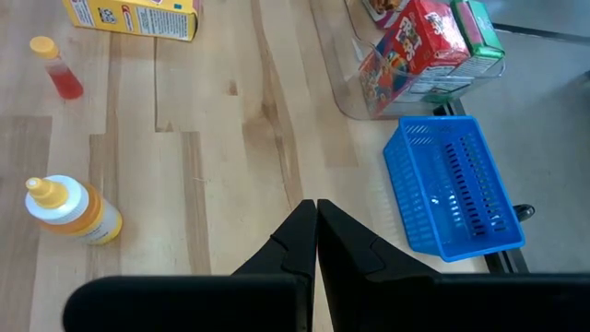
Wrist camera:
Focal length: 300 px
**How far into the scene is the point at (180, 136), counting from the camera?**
~0.306 m.

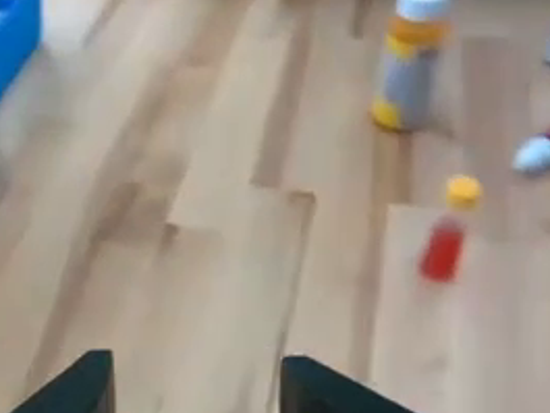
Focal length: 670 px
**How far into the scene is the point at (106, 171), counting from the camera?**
~0.462 m.

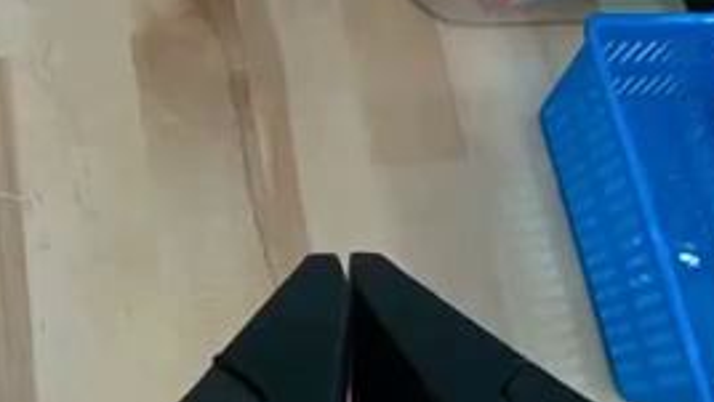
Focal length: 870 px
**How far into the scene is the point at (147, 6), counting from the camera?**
~0.328 m.

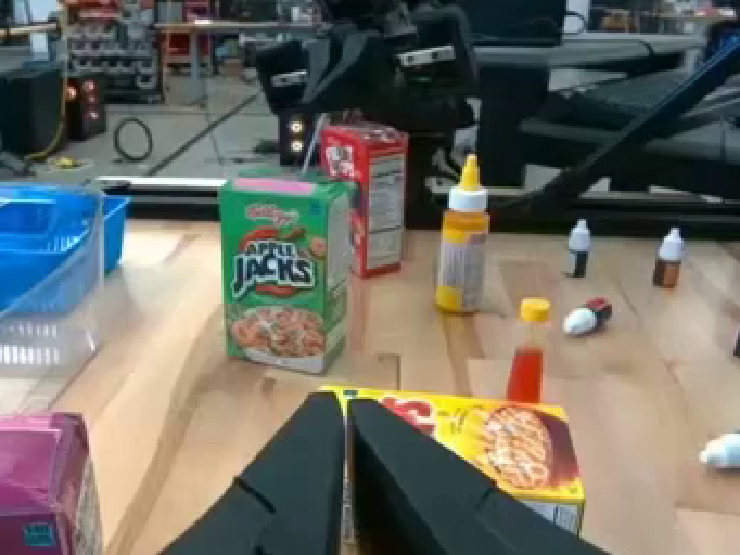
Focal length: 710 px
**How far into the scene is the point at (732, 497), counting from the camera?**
~0.401 m.

